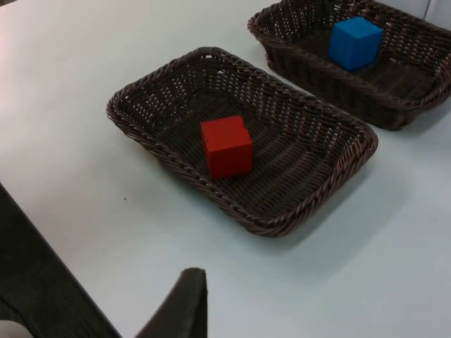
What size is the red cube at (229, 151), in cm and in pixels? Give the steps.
Physical size ≈ 6.8 cm
Endpoints: (222, 118), (234, 175)
Size in pixels = sqrt((234 - 222)^2 + (175 - 118)^2) = 58 px
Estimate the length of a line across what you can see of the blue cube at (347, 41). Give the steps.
Physical size ≈ 7.0 cm
Endpoints: (331, 36), (378, 51)
Size in pixels = sqrt((378 - 331)^2 + (51 - 36)^2) = 49 px
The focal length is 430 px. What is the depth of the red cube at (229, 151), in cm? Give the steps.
Distance = focal length * physical size / size in pixels = 430 * 6.8 / 58 = 50.4 cm
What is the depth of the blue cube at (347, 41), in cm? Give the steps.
Distance = focal length * physical size / size in pixels = 430 * 7.0 / 49 = 61.4 cm
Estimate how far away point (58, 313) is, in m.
1.216
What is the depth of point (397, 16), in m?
0.634
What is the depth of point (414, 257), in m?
0.443
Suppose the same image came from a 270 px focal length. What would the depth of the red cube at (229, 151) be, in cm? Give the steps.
Distance = focal length * physical size / size in pixels = 270 * 6.8 / 58 = 31.7 cm
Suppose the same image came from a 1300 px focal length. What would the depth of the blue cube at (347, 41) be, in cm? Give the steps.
Distance = focal length * physical size / size in pixels = 1300 * 7.0 / 49 = 185.7 cm
